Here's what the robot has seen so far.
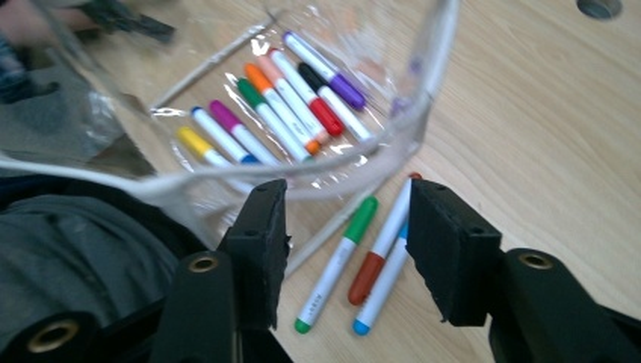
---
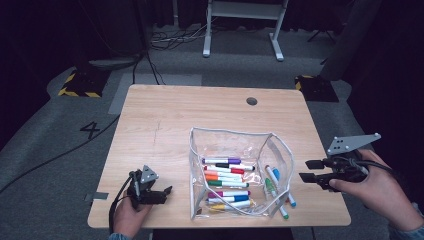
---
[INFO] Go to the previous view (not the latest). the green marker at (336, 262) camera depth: 28.8 centimeters
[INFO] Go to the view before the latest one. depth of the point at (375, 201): 30.6 centimeters
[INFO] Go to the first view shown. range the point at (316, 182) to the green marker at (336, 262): 8.1 centimeters
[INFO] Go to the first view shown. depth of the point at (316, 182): 32.6 centimeters
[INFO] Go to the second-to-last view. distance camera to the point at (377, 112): 35.2 centimeters
